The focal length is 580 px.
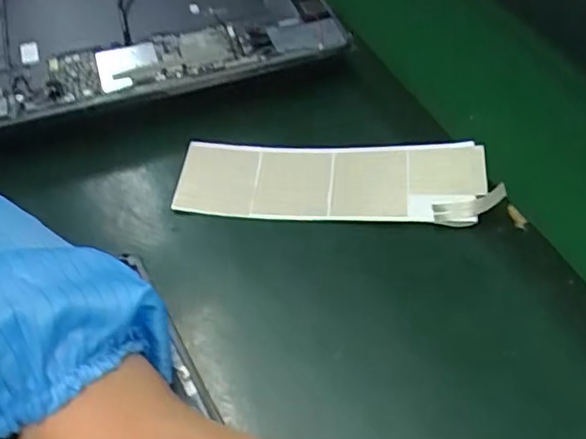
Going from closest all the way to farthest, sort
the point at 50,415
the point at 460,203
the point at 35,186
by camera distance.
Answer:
1. the point at 50,415
2. the point at 460,203
3. the point at 35,186

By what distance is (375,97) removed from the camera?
1.423 ft

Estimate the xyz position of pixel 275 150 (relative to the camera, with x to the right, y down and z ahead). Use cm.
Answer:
(-1.1, -4.4, 37.0)

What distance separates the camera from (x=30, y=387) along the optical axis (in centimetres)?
18.3

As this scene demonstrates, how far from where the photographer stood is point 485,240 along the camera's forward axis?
32.6 cm

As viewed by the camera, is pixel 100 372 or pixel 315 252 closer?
pixel 100 372

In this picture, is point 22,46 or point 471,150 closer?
point 471,150

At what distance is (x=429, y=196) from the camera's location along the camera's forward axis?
13.16 inches

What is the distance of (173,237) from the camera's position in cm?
35.6

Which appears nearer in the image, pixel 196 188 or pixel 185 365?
pixel 185 365

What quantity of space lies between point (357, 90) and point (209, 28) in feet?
0.370

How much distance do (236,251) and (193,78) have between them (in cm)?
11.6

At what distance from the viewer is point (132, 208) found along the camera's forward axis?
1.197 ft

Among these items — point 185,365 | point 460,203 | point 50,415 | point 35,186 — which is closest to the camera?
point 50,415

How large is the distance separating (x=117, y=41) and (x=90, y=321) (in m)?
0.255

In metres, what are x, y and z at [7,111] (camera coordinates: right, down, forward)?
(-0.171, -0.065, 0.356)

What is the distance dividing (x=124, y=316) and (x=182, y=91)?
212mm

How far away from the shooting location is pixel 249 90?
0.373 m

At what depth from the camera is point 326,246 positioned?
336 millimetres

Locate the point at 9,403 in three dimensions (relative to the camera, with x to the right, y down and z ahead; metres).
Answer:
(-0.086, 0.056, 0.180)

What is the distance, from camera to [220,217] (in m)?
0.340
